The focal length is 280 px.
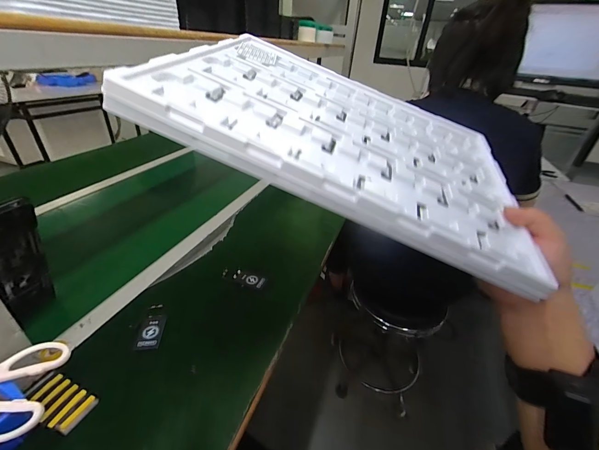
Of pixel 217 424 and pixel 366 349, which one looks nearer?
pixel 217 424

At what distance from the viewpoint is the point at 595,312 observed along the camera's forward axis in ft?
1.785

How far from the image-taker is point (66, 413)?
0.368 metres

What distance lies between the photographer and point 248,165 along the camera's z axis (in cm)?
21.8

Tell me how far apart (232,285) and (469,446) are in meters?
0.765

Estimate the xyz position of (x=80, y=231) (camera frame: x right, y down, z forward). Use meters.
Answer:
(-0.565, 0.017, 0.731)

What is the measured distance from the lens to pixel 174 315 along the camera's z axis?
500mm

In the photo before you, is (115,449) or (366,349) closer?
(115,449)

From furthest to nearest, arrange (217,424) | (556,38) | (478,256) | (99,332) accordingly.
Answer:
1. (556,38)
2. (99,332)
3. (217,424)
4. (478,256)

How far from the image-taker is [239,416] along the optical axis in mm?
377

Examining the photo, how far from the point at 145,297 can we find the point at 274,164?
461 mm

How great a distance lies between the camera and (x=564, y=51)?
1.075m

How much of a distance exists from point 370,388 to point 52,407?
0.989 m

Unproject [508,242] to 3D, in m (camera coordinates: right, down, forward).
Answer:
(0.193, 0.016, 0.262)

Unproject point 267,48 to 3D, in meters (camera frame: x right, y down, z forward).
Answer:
(-0.046, -0.254, 0.408)

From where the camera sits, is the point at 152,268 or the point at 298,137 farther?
the point at 152,268

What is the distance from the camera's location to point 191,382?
411 millimetres

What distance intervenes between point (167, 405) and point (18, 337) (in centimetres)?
21.0

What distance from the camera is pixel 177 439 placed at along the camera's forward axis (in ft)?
1.153

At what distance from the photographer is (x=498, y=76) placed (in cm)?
66.6

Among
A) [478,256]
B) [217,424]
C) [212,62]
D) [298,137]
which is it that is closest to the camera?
[478,256]

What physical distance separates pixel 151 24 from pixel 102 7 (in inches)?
3.53

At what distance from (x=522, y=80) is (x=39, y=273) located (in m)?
1.751
